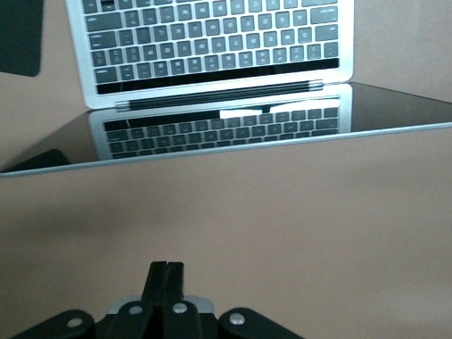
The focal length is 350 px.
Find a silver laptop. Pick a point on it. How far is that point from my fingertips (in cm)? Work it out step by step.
Where the fingertips would meet: pixel (167, 282), depth ≈ 16.4 cm
Silver laptop: pixel (181, 18), depth ≈ 36.6 cm
Ahead = object depth - fingertip depth = 36.6 - 16.4 = 20.2 cm
Right of the fingertips ≈ 0.2 cm
Down from the fingertips ≈ -20.4 cm
Total distance = √(ahead² + right² + down²) = √(20.2² + 0.2² + (-20.4)²) = 28.7 cm
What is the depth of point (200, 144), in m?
0.233
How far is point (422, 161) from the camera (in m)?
0.415
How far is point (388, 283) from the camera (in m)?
0.459
